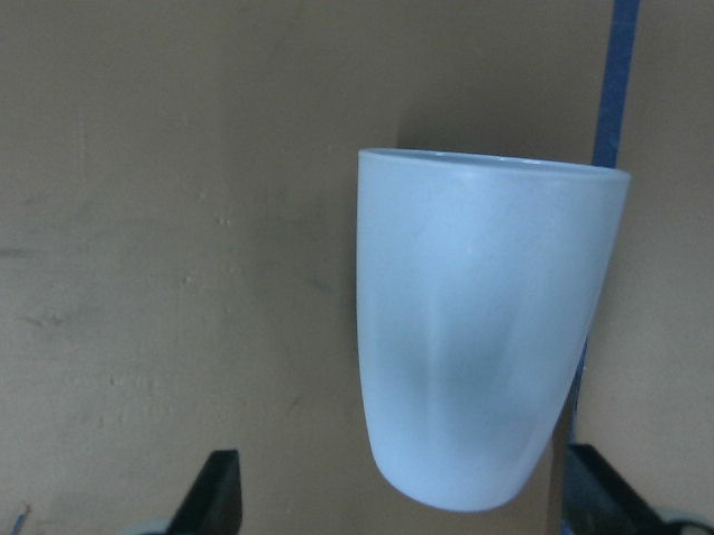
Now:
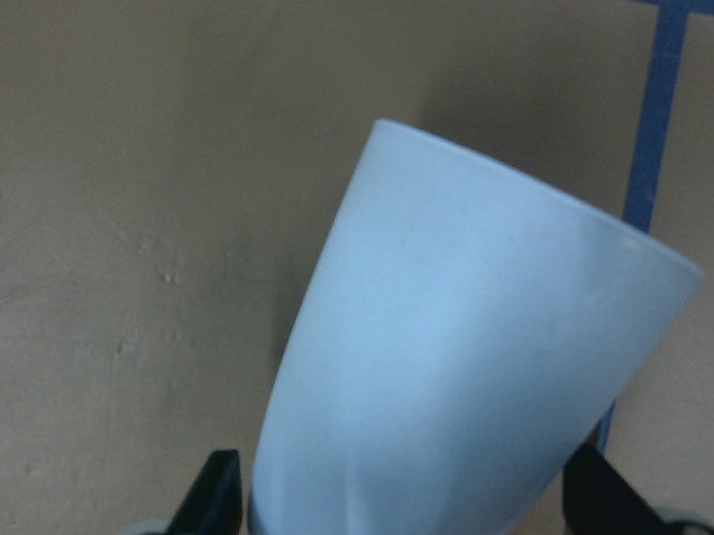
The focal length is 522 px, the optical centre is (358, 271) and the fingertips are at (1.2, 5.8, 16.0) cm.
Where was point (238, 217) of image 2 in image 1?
[276, 168]
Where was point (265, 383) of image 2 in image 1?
[303, 307]
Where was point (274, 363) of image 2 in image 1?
[311, 291]
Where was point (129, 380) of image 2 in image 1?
[193, 306]
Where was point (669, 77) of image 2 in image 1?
[627, 42]
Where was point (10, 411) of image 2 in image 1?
[97, 332]
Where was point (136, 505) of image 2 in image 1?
[200, 409]
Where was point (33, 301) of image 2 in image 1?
[114, 242]
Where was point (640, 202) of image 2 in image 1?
[606, 148]
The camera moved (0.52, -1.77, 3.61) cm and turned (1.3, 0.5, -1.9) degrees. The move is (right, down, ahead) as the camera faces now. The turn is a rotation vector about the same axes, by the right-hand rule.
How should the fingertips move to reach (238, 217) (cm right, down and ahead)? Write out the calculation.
Match in image 1: (276, 168)
Lens distortion: small
With the camera's turn undone = (276, 168) rotated by (-1.3, -0.5, 1.9) degrees = (275, 177)
Parallax in y = 177 - 217 = -40 px
Pixels from centre = 177 - 271 = -94 px
Depth = (focal length × move down - pixels from centre × move ahead) / parallax = (522 × (-1.77) - (-94) × 3.61) / (-40) = (-923.94 - (-339.34)) / (-40) = -584.6 / (-40) = 14.6 cm
Right of the camera = (x - centre x) × depth / focal length = (238 - 358) × 14.6 / 522 = -3.4 cm
Down from the camera = (y - centre y) × depth / focal length = (217 - 271) × 14.6 / 522 = -1.5 cm
From the fingertips = (right, down, depth) - fingertips = (-3.4, -1.5, 14.6) - (1.2, 5.8, 16.0) = (-4.6, -7.3, -1.4) cm
Between the fingers? no
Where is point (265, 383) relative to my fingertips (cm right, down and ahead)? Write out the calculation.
Match in image 1: (303, 307)
Lens distortion: small
With the camera's turn undone = (303, 307) rotated by (-1.3, -0.5, 1.9) degrees = (297, 317)
Parallax in y = 317 - 383 = -66 px
Pixels from centre = 317 - 271 = 46 px
Depth = (focal length × move down - pixels from centre × move ahead) / parallax = (522 × (-1.77) - 46 × 3.61) / (-66) = (-923.94 - 166.06) / (-66) = -1090 / (-66) = 16.5 cm
Right of the camera = (x - centre x) × depth / focal length = (265 - 358) × 16.5 / 522 = -2.9 cm
Down from the camera = (y - centre y) × depth / focal length = (383 - 271) × 16.5 / 522 = 3.5 cm
From the fingertips = (right, down, depth) - fingertips = (-2.9, 3.5, 16.5) - (1.2, 5.8, 16.0) = (-4.1, -2.3, 0.5) cm
Between the fingers? no
